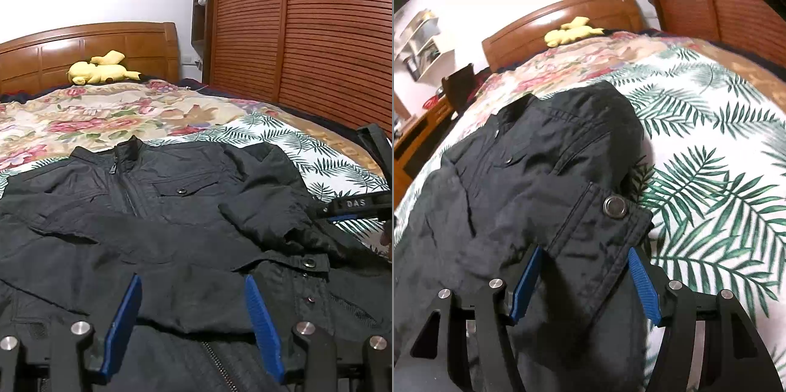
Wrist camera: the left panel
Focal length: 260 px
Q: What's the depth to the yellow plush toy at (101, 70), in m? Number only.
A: 1.470
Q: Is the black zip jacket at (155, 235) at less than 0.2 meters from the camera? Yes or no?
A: No
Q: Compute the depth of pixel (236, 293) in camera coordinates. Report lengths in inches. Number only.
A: 9.1
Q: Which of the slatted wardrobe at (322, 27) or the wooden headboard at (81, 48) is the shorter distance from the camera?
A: slatted wardrobe
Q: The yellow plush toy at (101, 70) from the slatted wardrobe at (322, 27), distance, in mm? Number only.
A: 1339
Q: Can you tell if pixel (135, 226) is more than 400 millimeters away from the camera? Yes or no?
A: No
